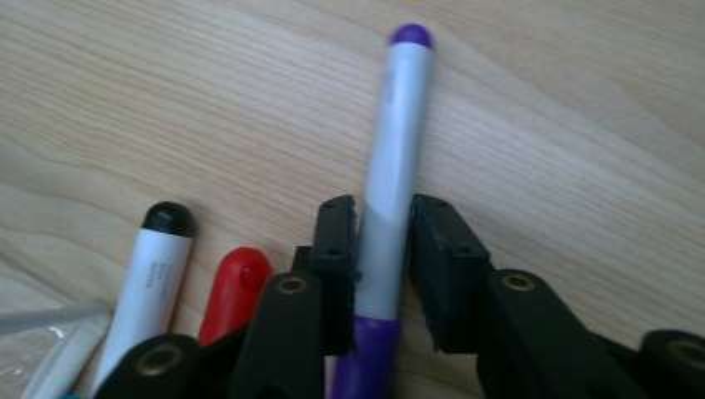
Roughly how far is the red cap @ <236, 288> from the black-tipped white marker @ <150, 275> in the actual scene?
26 millimeters

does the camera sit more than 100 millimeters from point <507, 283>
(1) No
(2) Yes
(1)

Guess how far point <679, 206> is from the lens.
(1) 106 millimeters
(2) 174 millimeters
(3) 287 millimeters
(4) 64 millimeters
(1)

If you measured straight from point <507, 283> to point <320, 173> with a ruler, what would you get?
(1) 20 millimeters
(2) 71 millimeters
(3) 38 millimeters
(2)

